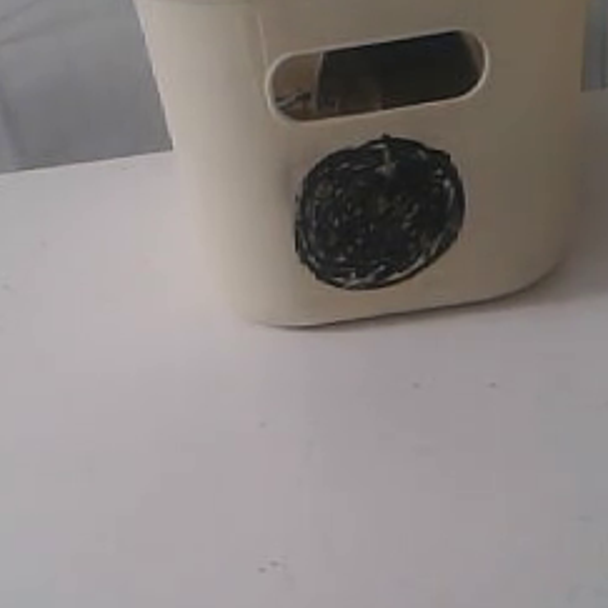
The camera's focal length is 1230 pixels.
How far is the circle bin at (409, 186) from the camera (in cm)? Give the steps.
Real size ~ 15.8 cm
Edges: (166, 108), (579, 108)
Size in pixels = 579 - 166 = 413 px
Distance = focal length * real size / size in pixels = 1230 * 15.8 / 413 = 47.1 cm
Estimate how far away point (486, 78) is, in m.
0.443
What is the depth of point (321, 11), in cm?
42.0
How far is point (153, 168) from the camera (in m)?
0.692
